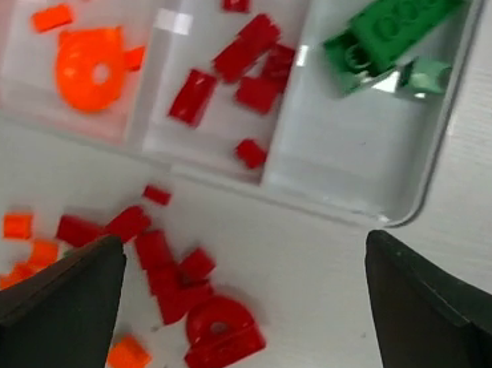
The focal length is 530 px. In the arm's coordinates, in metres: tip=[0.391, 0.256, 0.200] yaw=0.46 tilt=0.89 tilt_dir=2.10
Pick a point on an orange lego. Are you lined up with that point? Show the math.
Orange lego: pixel (128, 358)
Where the gripper would land if lowered straight down: (278, 212)
Error right in the image ≈ -0.092 m
Error up in the image ≈ -0.088 m
Image right, in the arm's axes = (cos(yaw), sin(yaw)) = (cos(0.46), sin(0.46)) = (0.896, 0.444)
Image up, in the arm's axes = (-sin(yaw), cos(yaw)) = (-0.444, 0.896)
Move = error right * image right + error up * image up = -0.092 * (0.896, 0.444) + (-0.088) * (-0.444, 0.896) = (-0.043, -0.120) m
Target = tip + move = (0.391, 0.256) + (-0.043, -0.120) = (0.348, 0.136) m
Distance to move = sqrt((-0.043)^2 + (-0.120)^2) = 0.127 m
Lined up (within 0.02 m)? 0.127 >= 0.02, so no
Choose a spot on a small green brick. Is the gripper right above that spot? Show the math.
Small green brick: pixel (426, 76)
Where the gripper would land if lowered straight down: (278, 212)
Error right in the image ≈ 0.080 m
Error up in the image ≈ 0.071 m
Image right, in the arm's axes = (cos(yaw), sin(yaw)) = (cos(0.46), sin(0.46)) = (0.896, 0.444)
Image up, in the arm's axes = (-sin(yaw), cos(yaw)) = (-0.444, 0.896)
Move = error right * image right + error up * image up = 0.080 * (0.896, 0.444) + 0.071 * (-0.444, 0.896) = (0.040, 0.099) m
Target = tip + move = (0.391, 0.256) + (0.040, 0.099) = (0.431, 0.355) m
Distance to move = sqrt(0.040^2 + 0.099^2) = 0.107 m
Lined up (within 0.02 m)? 0.107 >= 0.02, so no
